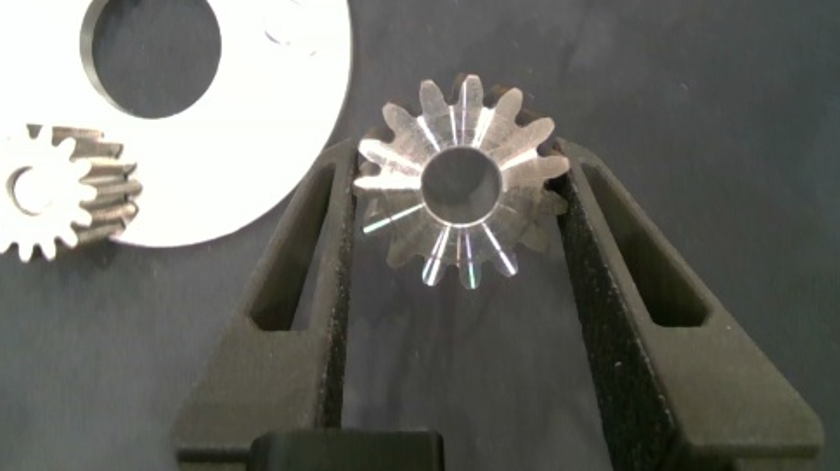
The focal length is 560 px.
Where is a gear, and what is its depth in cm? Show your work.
Pixel: (52, 184)
Edge pixels: (28, 130), (73, 246)
Span in the image = √((73 − 28)² + (246 − 130)²) = 124 px
Real span ≈ 3.8 cm
Depth = focal length × real span ÷ span in the image = 560 × 3.8 ÷ 124 = 17.2 cm
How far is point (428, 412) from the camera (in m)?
0.203
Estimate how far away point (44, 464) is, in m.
0.213
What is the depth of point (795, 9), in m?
0.185
